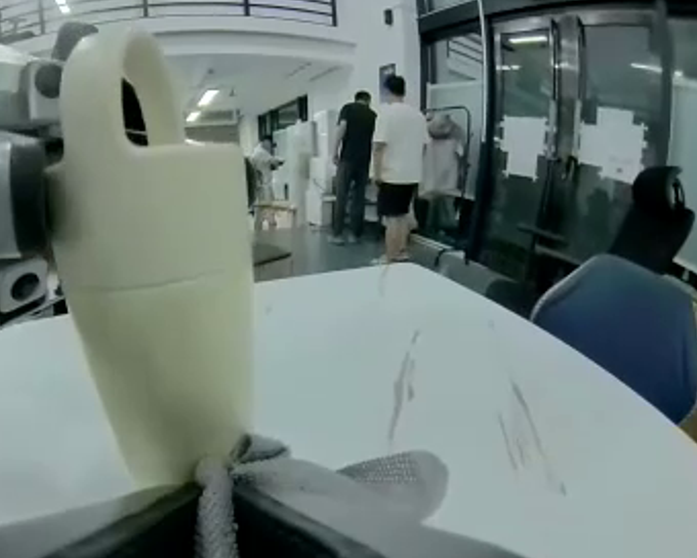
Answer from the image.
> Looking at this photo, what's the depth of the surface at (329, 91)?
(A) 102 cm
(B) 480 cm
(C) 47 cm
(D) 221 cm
B
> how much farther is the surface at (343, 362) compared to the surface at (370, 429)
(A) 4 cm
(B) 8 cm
B
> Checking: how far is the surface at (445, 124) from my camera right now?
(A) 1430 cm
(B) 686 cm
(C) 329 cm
C
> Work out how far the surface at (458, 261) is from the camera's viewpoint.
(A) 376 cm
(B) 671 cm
A
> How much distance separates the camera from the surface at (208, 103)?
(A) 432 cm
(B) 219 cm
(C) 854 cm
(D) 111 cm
A
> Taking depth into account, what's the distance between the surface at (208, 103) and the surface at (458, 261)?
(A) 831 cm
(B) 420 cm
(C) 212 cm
B
